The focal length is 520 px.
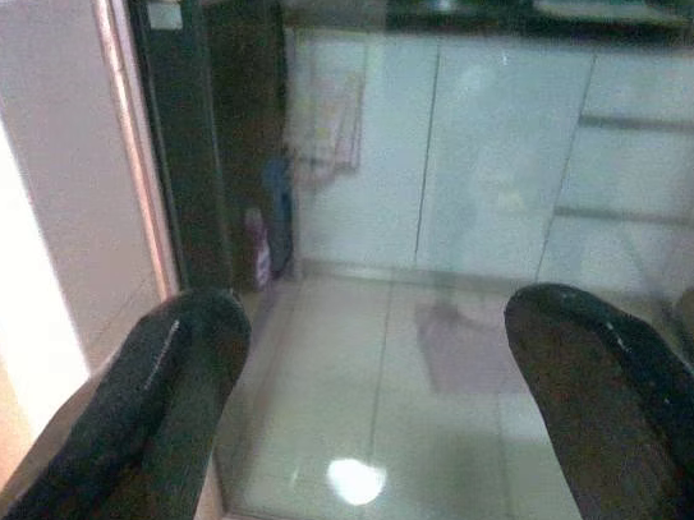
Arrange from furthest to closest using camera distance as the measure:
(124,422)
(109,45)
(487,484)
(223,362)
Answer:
(487,484)
(109,45)
(223,362)
(124,422)

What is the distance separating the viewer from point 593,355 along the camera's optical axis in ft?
0.245

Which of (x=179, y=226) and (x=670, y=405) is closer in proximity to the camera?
(x=670, y=405)

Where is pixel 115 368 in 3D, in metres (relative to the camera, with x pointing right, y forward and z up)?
(-0.030, 0.068, -0.014)

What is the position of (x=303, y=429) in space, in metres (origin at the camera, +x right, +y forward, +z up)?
(-0.072, 0.860, -0.279)

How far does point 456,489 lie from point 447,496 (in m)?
0.021

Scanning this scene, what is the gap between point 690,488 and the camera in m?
0.057

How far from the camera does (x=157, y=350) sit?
0.070 m

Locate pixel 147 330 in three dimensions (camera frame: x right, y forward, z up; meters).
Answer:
(-0.029, 0.075, -0.010)

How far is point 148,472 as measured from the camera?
62 mm

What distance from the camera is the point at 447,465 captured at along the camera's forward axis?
0.856 metres

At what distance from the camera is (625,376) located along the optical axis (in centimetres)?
6.8

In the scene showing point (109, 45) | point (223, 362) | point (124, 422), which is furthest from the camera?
point (109, 45)

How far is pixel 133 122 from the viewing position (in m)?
0.457

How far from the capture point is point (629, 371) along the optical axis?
0.224ft

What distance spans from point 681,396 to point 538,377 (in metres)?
0.029

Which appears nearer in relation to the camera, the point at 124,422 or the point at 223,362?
the point at 124,422

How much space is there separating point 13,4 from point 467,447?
80.6cm

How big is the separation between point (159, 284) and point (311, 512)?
1.882ft

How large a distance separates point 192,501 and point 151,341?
2.5 cm

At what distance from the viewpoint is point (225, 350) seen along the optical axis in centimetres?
8.6

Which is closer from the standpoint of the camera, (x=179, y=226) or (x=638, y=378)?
(x=638, y=378)
